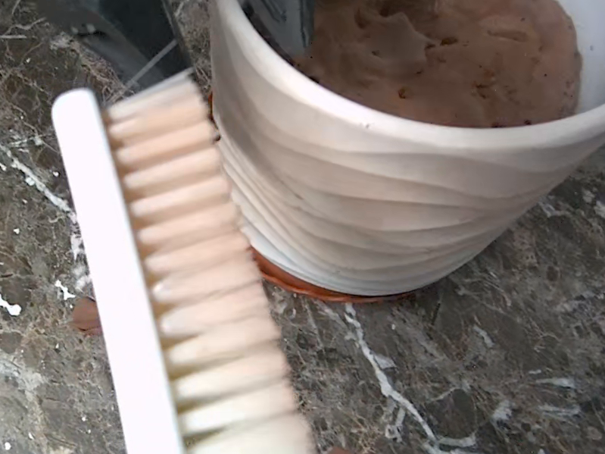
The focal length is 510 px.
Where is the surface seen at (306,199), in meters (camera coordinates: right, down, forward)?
(-0.001, -0.011, 0.258)

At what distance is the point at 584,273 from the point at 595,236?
29 millimetres

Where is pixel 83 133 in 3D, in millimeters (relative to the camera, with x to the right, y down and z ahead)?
(-42, -17, 94)

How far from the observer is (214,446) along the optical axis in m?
0.080

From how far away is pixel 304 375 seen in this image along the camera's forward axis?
343 millimetres

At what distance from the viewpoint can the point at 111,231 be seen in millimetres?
86

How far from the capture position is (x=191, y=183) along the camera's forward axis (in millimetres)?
100

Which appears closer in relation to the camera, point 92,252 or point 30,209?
point 92,252

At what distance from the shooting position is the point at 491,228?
276mm

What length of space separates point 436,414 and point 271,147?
20.4cm

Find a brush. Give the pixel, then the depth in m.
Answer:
[152, 314], 0.083 m

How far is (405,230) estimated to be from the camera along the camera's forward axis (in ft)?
0.847

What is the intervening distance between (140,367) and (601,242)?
415 millimetres

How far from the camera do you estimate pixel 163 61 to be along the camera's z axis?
17.5 centimetres

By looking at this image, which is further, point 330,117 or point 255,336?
point 330,117

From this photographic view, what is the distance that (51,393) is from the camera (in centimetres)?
30.3

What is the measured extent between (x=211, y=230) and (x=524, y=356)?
0.331 m

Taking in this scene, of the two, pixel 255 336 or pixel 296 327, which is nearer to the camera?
pixel 255 336
